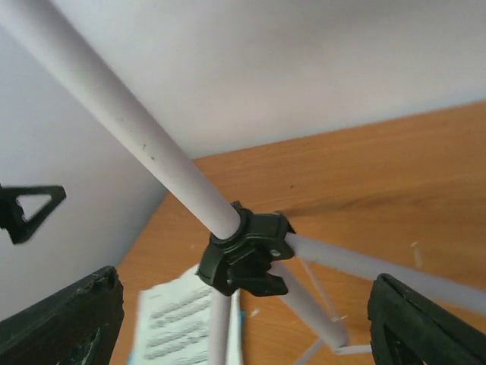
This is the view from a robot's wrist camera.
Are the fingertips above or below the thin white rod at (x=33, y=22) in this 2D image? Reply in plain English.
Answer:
The fingertips appear below the thin white rod at (x=33, y=22) in the 2D image.
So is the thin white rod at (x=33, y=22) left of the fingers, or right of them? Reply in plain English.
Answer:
Left, that's it.
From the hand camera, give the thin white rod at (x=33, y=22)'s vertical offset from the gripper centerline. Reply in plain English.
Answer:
Roughly 7.5 cm up.
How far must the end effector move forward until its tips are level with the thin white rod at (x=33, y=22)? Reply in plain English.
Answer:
5.0 cm ahead.
